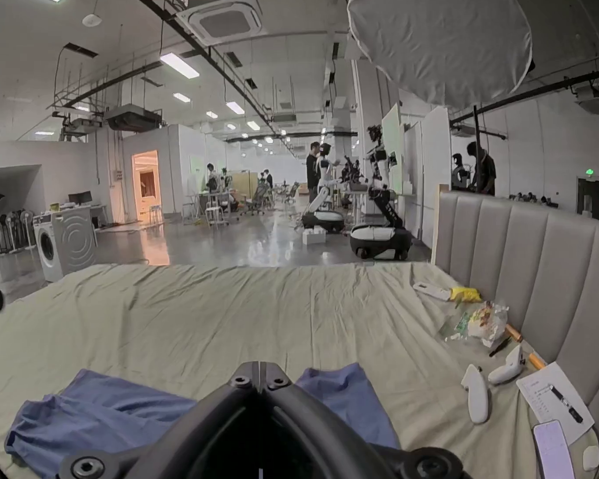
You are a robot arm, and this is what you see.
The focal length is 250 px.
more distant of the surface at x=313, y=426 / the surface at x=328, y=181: the surface at x=328, y=181
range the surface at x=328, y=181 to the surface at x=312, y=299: 3476 mm
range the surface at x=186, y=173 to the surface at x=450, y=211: 7237 mm
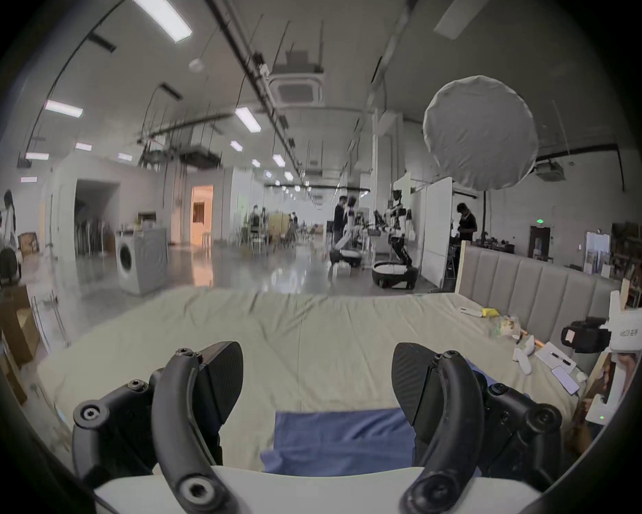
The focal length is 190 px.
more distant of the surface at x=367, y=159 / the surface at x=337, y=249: the surface at x=367, y=159
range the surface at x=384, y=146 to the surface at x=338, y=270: 4715 mm
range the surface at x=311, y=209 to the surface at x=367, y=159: 2970 mm
